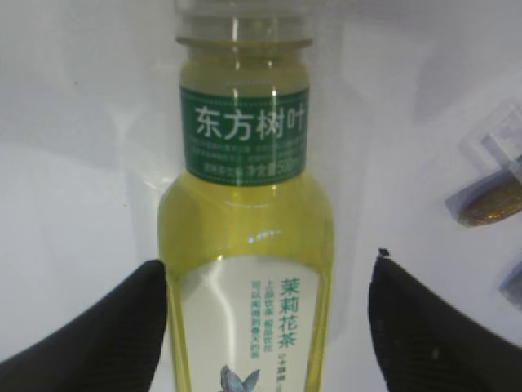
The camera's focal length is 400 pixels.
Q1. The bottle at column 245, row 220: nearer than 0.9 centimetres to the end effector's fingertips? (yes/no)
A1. No.

